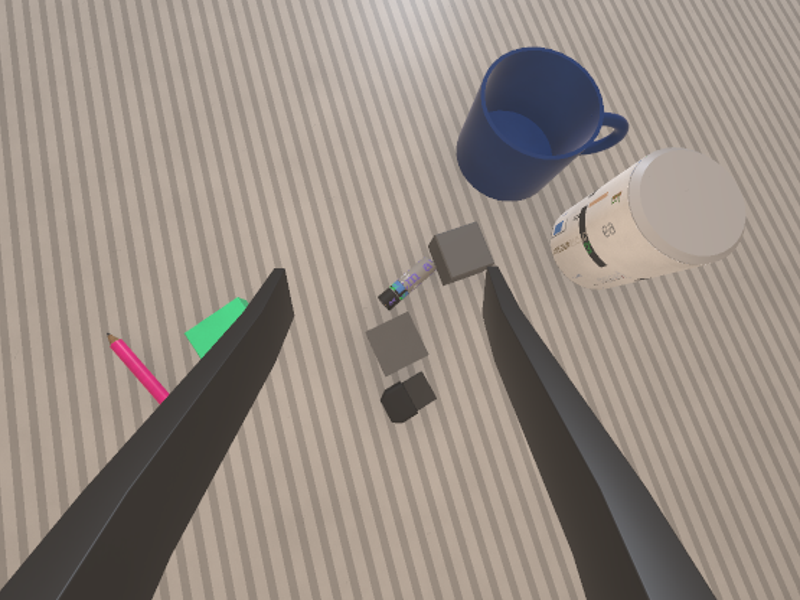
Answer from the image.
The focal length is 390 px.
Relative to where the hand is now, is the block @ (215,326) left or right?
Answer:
Left.
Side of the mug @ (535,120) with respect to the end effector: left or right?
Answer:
Right.
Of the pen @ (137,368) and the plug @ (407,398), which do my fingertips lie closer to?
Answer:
The plug.
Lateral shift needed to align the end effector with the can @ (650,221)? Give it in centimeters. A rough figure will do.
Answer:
Right: 15 cm.
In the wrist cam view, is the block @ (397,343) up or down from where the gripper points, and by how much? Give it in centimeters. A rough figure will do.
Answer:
Down: 9 cm.
